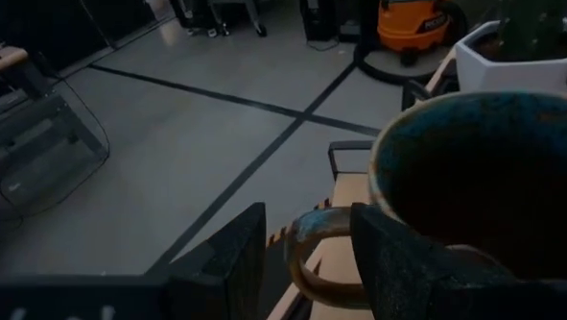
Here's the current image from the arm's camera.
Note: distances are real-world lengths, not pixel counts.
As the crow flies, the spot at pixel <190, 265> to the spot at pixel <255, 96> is 2.45 m.
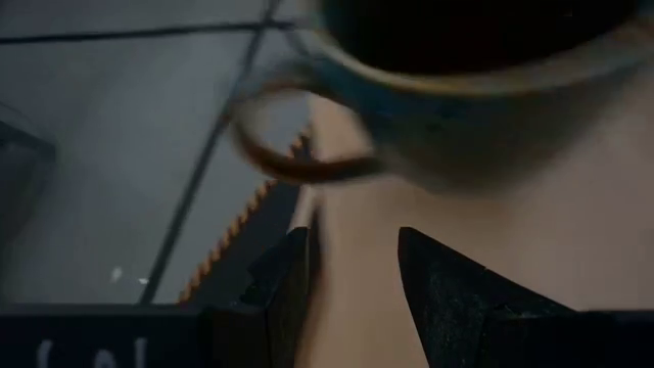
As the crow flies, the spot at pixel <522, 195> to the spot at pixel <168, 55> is 2.31 m.
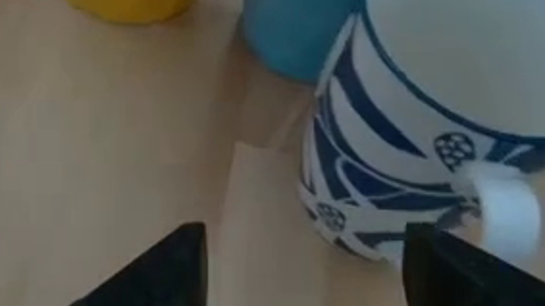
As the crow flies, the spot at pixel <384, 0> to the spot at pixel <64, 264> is 0.15 m.
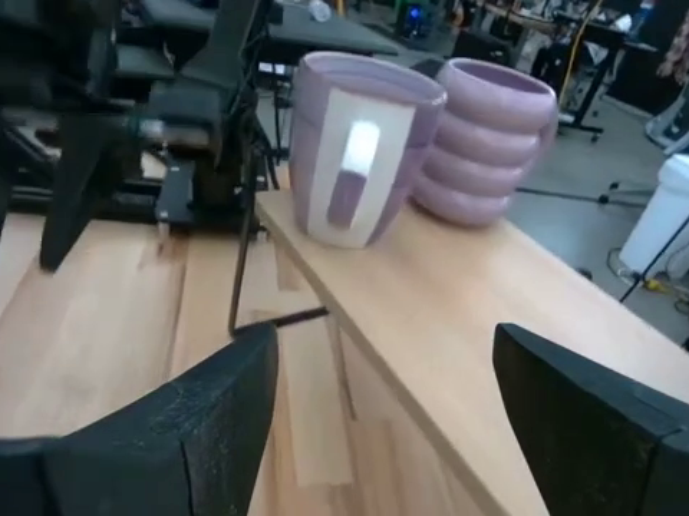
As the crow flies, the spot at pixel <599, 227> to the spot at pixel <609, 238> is 0.13 m.
